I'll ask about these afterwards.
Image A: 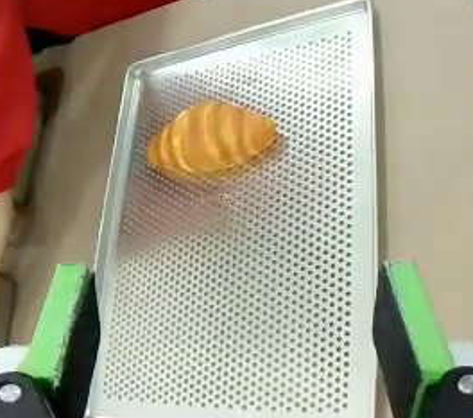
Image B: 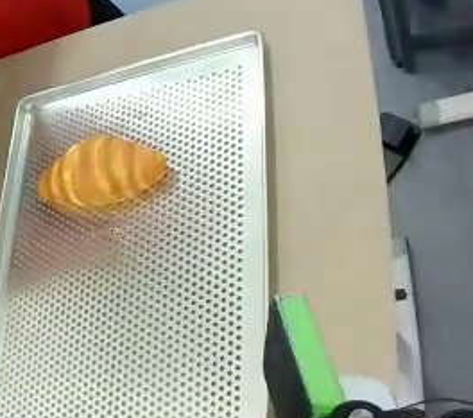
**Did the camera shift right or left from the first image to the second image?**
Right

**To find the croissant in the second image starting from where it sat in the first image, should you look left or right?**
Left

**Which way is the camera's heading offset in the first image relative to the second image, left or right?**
Left

